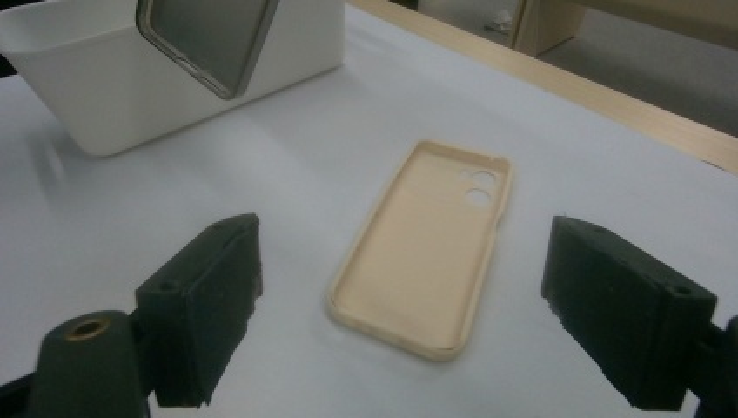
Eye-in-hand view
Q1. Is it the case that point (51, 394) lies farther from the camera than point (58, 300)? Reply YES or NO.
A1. NO

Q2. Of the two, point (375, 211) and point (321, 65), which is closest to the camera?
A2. point (375, 211)

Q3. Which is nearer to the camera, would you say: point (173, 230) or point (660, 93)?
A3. point (173, 230)

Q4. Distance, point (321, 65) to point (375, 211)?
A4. 7.9in

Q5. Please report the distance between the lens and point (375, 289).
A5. 9.0in

